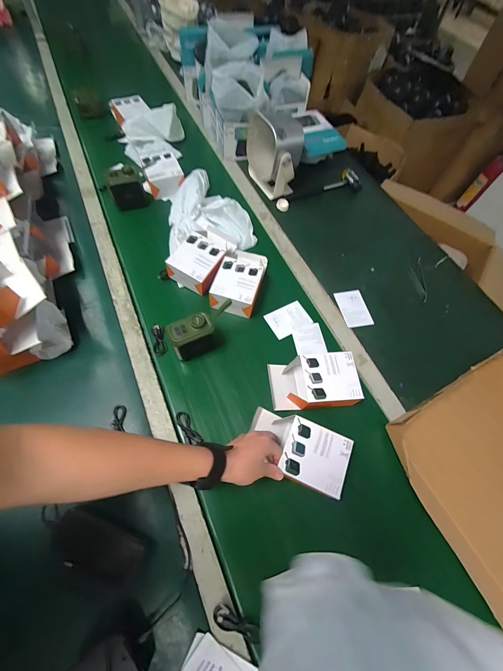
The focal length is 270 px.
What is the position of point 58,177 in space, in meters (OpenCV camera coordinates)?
(-0.580, -0.474, 0.821)

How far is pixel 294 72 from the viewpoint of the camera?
2.791ft

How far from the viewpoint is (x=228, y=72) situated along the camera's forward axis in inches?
28.08

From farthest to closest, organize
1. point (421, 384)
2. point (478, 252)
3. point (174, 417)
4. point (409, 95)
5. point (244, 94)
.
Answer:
point (409, 95) > point (478, 252) > point (244, 94) > point (421, 384) > point (174, 417)

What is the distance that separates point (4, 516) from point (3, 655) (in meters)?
0.18

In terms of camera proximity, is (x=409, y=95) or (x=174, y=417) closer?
(x=174, y=417)

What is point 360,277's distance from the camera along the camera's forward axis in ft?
2.35

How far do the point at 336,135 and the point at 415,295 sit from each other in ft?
1.82

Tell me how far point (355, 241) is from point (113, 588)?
878 millimetres

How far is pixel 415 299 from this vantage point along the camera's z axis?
0.70 meters

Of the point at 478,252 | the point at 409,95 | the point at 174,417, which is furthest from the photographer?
the point at 409,95

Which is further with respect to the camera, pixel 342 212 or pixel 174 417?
pixel 342 212

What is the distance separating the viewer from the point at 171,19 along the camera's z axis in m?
1.01

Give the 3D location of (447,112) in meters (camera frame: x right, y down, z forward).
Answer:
(1.131, -1.283, 1.578)

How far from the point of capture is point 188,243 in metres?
0.64

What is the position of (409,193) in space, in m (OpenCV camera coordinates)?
(0.718, -0.646, 1.247)

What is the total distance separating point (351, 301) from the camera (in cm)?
67.8

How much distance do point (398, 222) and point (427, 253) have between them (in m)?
0.12

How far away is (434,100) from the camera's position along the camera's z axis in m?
1.54

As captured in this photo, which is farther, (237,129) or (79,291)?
(237,129)

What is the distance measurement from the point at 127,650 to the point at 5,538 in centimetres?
24.7

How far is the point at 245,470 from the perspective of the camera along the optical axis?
40.6 centimetres

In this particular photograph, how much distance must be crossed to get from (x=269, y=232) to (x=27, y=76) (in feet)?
4.01
